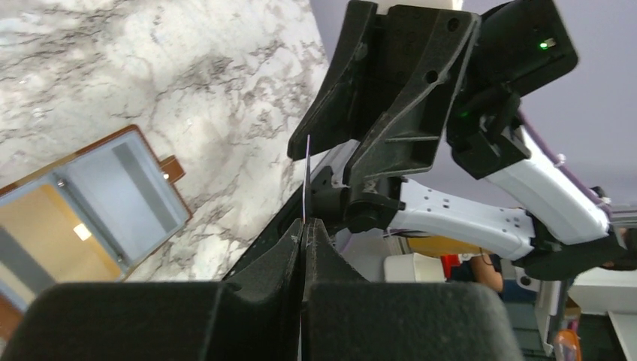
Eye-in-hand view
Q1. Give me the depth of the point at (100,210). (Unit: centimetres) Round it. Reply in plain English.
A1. Along the camera's viewing axis, the point at (100,210) is 25 cm out.

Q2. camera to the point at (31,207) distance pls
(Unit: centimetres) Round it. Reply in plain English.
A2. From where the picture was taken, the point at (31,207) is about 21 cm away.

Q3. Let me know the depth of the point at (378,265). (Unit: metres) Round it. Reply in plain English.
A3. The estimated depth of the point at (378,265) from the camera is 0.80 m.

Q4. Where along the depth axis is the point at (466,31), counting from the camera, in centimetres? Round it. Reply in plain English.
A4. The z-distance from the camera to the point at (466,31) is 19 cm.

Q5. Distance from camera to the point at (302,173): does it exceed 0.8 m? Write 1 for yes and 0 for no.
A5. 0

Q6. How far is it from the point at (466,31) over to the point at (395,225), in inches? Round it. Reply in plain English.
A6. The segment joining the point at (466,31) and the point at (395,225) has a length of 12 in.

